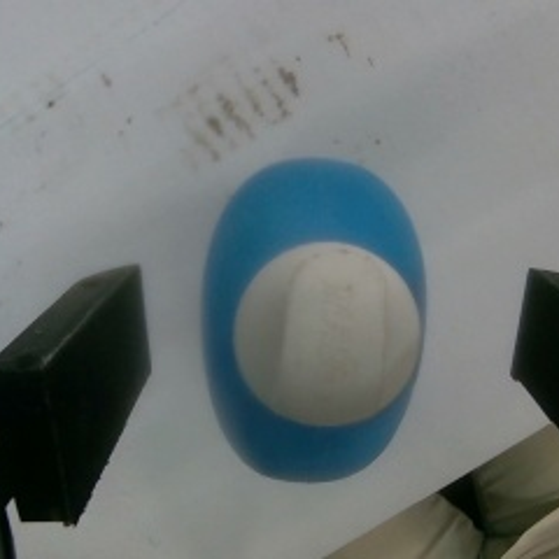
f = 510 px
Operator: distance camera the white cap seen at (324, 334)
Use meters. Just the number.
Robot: 0.080
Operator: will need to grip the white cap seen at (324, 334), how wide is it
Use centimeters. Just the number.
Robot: 3.2
